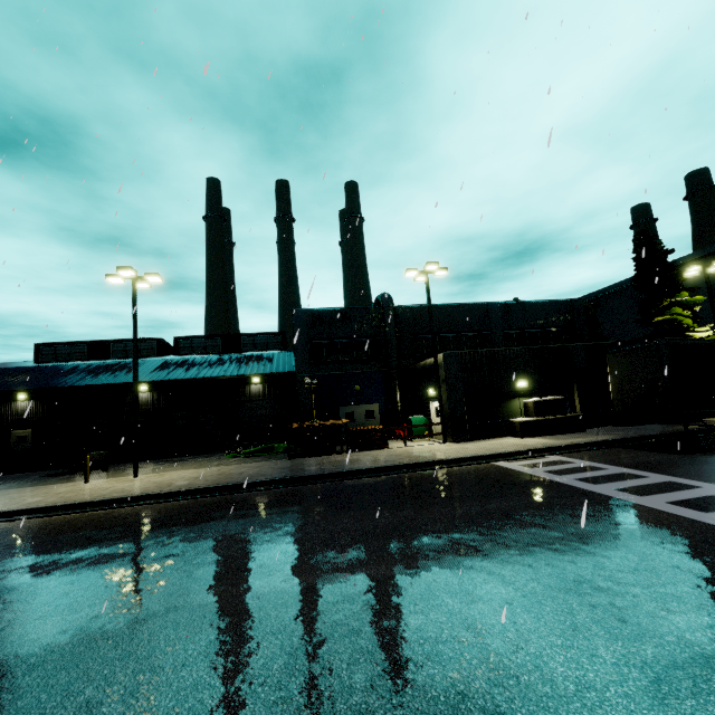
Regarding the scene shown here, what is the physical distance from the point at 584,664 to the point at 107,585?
289 inches

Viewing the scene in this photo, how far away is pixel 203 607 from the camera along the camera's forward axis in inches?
212

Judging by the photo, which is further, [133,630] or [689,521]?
[689,521]

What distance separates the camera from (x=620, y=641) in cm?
393

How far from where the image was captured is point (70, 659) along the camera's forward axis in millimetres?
4418

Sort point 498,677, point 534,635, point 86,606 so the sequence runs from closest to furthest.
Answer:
1. point 498,677
2. point 534,635
3. point 86,606

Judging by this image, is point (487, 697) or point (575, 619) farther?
point (575, 619)

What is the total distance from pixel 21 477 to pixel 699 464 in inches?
1301

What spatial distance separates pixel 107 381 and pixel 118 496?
16752mm

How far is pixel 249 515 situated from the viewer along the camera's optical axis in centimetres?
997

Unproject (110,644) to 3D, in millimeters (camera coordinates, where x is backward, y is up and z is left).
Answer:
(-4668, -3742, 3231)

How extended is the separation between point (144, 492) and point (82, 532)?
3.48 m

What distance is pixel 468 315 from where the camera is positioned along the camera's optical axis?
2952 centimetres

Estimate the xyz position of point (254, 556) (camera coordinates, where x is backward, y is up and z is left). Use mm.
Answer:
(-7090, -3955, 2049)

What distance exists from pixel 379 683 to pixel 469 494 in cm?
725

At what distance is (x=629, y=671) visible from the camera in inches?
138

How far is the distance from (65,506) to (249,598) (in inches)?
423

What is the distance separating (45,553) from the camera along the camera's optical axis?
8.30 metres

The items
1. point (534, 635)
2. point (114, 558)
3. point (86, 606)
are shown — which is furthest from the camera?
point (114, 558)

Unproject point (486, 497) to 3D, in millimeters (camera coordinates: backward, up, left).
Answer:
(-9758, -3827, -3522)

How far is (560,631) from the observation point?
164 inches

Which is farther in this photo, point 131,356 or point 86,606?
point 131,356

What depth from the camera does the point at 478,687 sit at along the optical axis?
3.48 m
